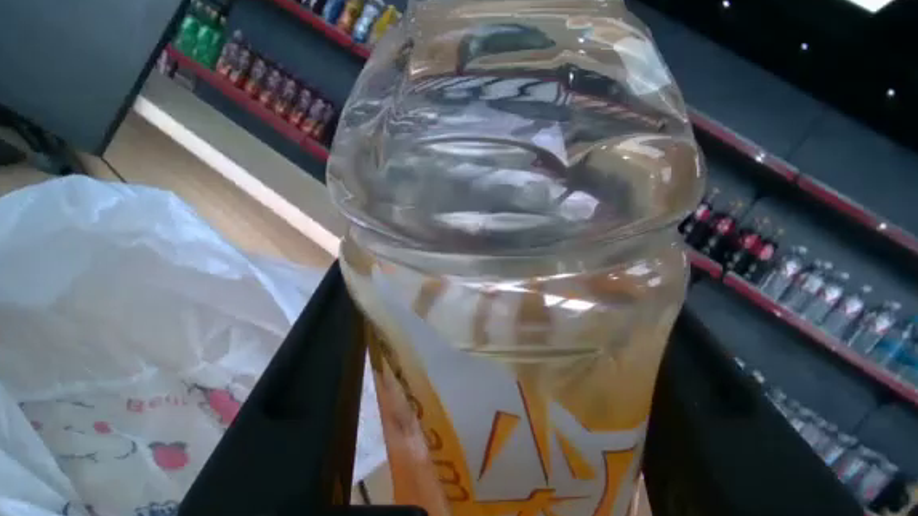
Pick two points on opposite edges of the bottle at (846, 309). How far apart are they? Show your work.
Physical size ≈ 19.8 cm
Edge pixels: (830, 332), (864, 286)
Apparent size = √((864 − 830)² + (332 − 286)²) = 57 px
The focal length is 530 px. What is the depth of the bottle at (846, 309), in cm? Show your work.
Distance = focal length × physical size ÷ apparent size = 530 × 19.8 ÷ 57 = 184.1 cm
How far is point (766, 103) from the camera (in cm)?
187.9
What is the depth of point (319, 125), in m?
1.92
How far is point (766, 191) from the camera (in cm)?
178.6
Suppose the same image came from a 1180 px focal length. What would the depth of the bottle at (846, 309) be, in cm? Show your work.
Distance = focal length × physical size ÷ apparent size = 1180 × 19.8 ÷ 57 = 409.9 cm
